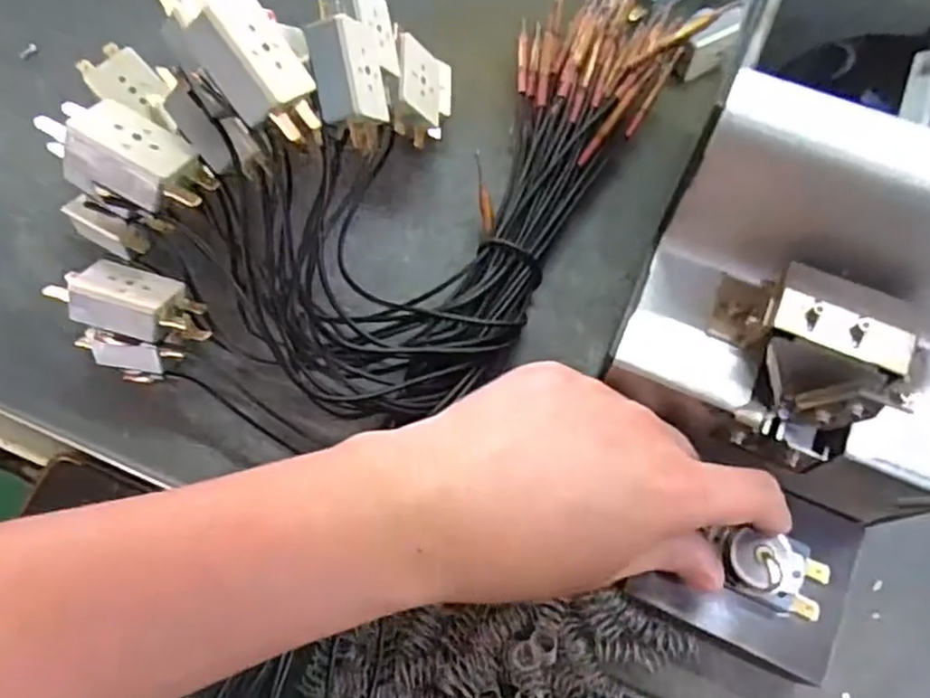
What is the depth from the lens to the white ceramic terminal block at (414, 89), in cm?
33.7
